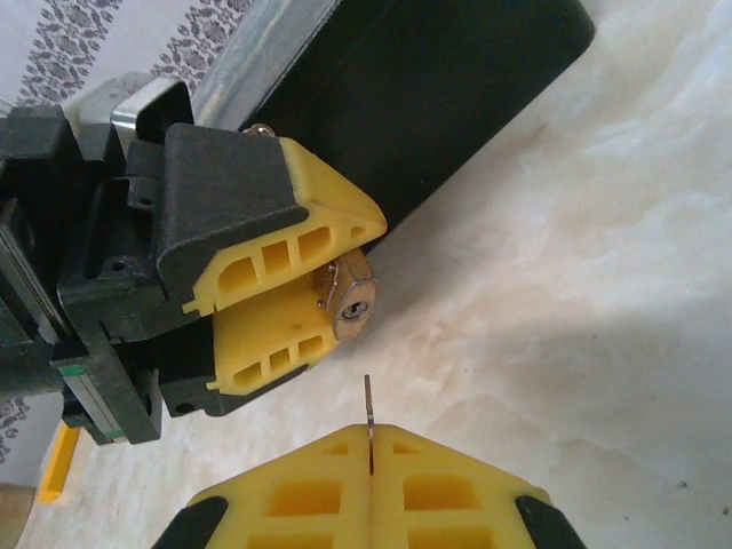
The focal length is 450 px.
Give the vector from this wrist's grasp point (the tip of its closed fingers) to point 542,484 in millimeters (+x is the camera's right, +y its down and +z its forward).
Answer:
(47, 20, 27)

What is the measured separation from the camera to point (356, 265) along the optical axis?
0.464ft

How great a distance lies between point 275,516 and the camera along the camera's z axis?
67 mm

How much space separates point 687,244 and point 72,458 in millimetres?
595

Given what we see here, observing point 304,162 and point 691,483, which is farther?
point 304,162

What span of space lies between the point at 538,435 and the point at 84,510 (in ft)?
1.411

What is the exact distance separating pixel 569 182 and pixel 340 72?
90 millimetres

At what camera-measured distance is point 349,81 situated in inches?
6.55

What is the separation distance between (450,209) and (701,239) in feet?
0.317

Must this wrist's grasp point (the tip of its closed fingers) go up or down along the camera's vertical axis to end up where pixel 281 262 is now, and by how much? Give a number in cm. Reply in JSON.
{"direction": "up", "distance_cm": 4.0}

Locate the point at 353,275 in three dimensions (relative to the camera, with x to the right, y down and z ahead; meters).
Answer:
(-0.004, -0.001, 0.140)

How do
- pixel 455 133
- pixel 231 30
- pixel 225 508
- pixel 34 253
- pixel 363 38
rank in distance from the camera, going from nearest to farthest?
pixel 225 508 → pixel 34 253 → pixel 363 38 → pixel 455 133 → pixel 231 30

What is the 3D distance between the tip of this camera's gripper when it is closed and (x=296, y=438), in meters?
0.126

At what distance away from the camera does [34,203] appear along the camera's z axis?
0.098 m

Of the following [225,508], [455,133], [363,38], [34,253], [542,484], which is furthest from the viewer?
[455,133]

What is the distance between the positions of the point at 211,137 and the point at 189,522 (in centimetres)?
10.6

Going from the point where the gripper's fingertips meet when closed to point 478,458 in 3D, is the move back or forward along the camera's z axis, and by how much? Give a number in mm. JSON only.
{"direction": "forward", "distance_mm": 44}

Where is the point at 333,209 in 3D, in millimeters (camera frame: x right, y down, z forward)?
(-9, -19, 122)

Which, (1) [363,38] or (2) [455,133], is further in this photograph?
(2) [455,133]

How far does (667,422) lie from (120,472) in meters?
0.393

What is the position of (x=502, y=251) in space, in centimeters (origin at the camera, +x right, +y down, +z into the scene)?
(5.0, -1.0, 16.4)

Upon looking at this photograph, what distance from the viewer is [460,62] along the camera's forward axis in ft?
0.559

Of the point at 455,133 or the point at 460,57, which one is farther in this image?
the point at 455,133

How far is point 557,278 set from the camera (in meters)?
0.143

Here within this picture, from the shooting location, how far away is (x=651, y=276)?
4.80 inches

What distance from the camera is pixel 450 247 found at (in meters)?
0.186

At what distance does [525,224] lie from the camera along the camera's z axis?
162 mm
